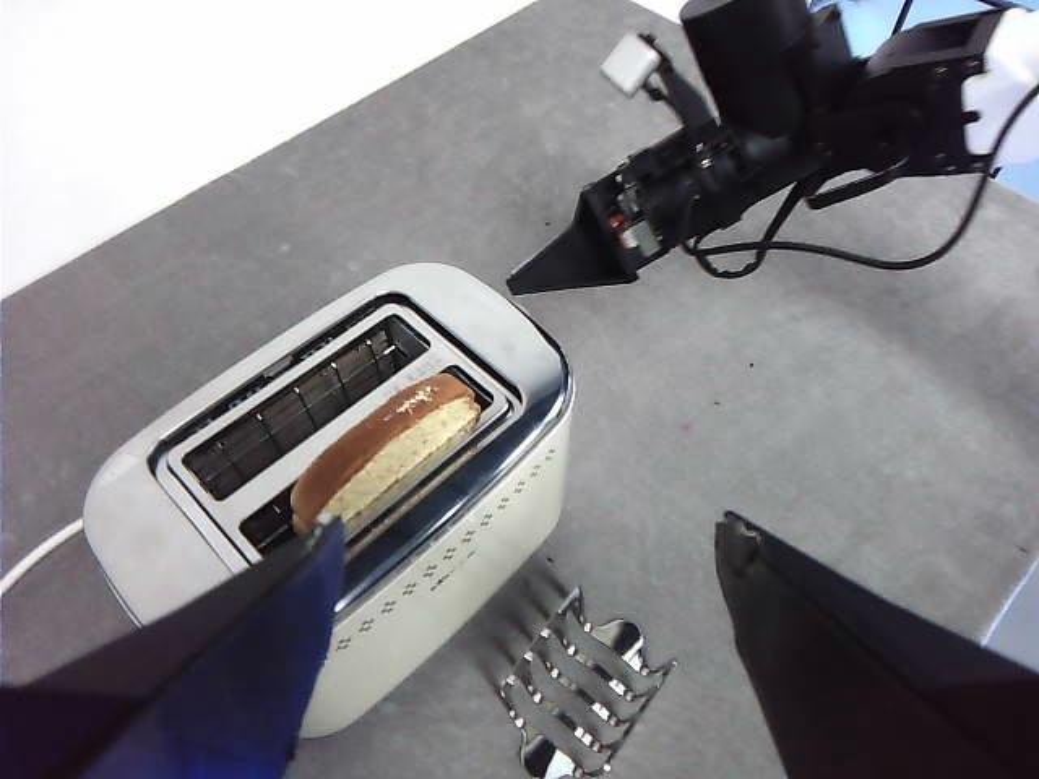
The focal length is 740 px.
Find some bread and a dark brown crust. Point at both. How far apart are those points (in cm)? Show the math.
Bread: at (431, 413), depth ≈ 34.5 cm
Dark brown crust: at (351, 453), depth ≈ 32.6 cm
Offset across the image ≈ 3.7 cm
Depth offset = 34.5 - 32.6 = 1.9 cm
Straight-line distance = √(offset across the image² + depth offset²) = √(3.7² + 1.9²) = 4.2 cm
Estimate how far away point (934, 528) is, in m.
0.558
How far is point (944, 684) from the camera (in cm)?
7.6
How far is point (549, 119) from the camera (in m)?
0.828
